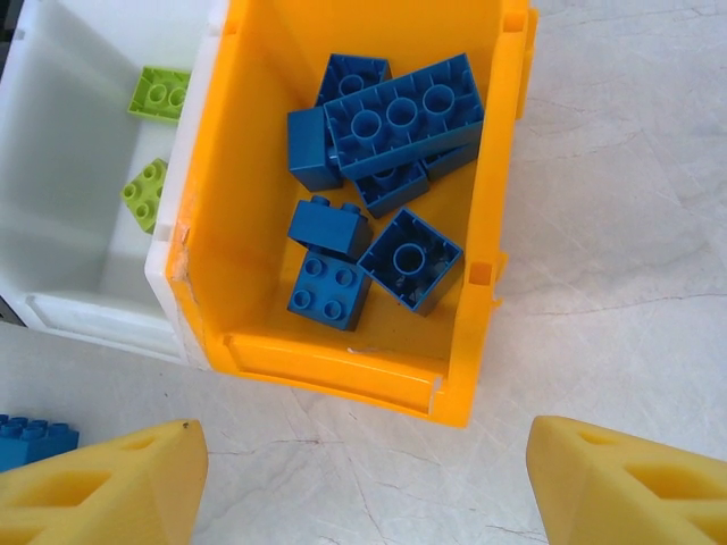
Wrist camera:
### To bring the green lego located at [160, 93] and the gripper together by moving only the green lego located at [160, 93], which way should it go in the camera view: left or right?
Right

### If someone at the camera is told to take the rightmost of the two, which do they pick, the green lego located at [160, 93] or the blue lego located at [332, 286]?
The blue lego

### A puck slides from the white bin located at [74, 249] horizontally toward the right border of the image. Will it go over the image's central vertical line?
Yes

